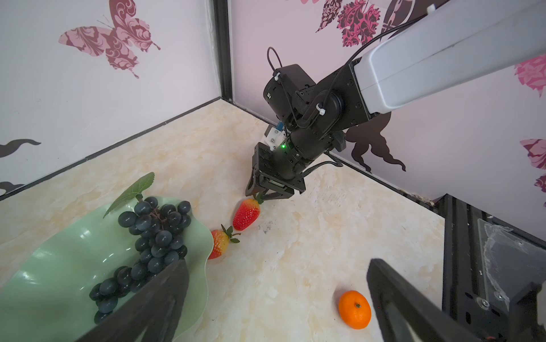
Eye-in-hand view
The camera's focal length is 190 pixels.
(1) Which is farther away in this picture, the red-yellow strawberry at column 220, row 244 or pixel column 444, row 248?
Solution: That's pixel column 444, row 248.
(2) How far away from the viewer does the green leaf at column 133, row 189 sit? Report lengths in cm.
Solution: About 26.5 cm.
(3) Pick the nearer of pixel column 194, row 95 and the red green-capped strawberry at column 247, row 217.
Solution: The red green-capped strawberry at column 247, row 217, by the look of it.
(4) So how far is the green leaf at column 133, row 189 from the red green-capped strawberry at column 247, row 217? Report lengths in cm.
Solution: That's roughly 17.6 cm.
